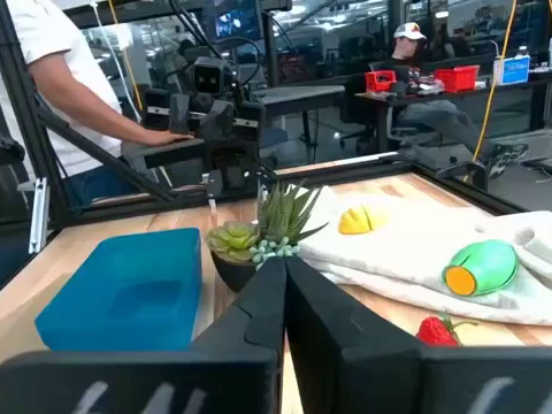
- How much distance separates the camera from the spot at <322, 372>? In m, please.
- 0.067 meters.
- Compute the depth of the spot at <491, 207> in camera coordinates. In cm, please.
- 56.6 centimeters.
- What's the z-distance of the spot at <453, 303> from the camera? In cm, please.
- 36.9 centimeters.
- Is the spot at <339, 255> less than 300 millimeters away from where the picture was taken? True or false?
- False.
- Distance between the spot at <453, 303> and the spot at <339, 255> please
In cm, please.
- 12.3 centimeters.
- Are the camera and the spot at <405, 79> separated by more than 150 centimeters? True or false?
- True.
